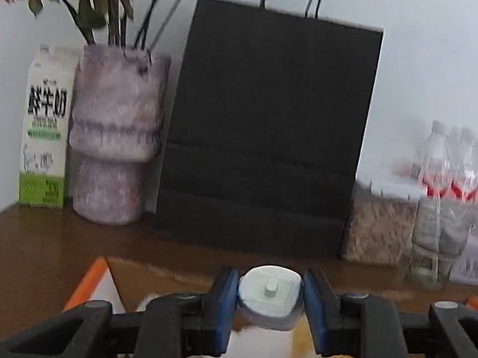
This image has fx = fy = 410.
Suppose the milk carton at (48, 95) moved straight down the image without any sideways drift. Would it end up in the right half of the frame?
no
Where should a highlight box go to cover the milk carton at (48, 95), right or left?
left
